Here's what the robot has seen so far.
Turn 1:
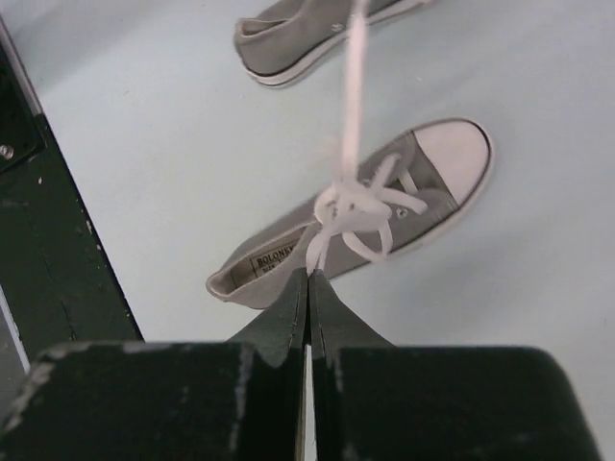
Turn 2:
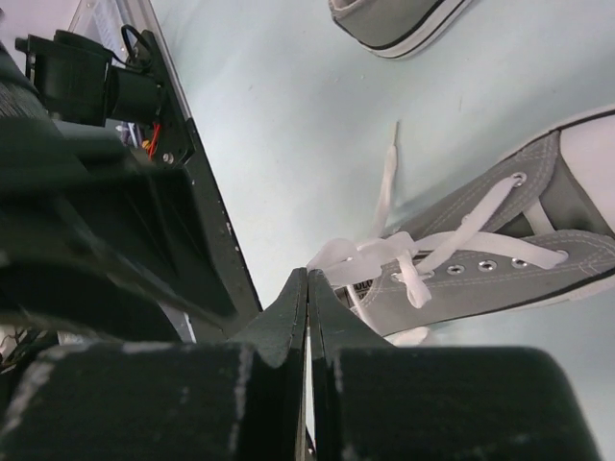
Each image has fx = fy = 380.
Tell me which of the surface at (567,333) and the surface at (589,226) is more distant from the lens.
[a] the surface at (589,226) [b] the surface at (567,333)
[b] the surface at (567,333)
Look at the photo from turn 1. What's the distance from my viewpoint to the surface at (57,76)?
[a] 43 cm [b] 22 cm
[a] 43 cm
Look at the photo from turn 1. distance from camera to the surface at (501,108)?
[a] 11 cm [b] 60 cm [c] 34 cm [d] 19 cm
[c] 34 cm
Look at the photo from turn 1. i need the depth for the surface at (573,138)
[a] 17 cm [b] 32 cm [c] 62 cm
[b] 32 cm
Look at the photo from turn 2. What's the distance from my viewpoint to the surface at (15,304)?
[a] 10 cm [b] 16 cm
[b] 16 cm
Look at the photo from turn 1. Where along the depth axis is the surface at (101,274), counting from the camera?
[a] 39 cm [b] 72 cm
[a] 39 cm
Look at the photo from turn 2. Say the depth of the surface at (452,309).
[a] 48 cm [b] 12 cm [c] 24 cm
[c] 24 cm
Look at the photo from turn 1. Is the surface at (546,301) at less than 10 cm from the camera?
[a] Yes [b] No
[b] No
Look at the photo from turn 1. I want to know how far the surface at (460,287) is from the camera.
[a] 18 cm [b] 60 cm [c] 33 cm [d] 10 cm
[c] 33 cm
